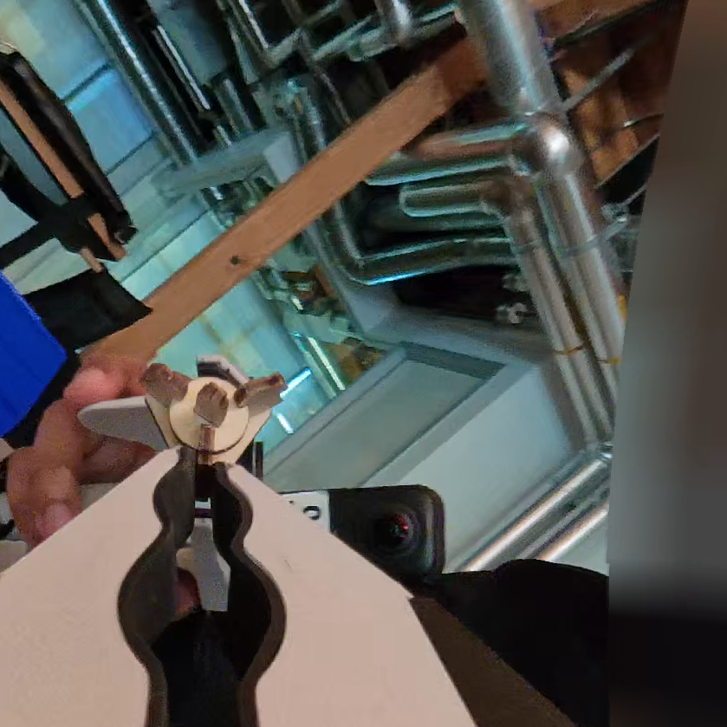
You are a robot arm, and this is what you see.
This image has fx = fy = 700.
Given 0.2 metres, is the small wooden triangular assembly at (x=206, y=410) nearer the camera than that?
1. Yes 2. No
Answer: 1
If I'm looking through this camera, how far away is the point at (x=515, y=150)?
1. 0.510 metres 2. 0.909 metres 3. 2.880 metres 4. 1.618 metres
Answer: 3
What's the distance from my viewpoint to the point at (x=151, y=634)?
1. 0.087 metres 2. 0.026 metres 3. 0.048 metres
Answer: 1
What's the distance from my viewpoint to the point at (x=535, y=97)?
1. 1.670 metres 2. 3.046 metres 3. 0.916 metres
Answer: 2
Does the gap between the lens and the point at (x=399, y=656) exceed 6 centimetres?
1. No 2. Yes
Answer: 2
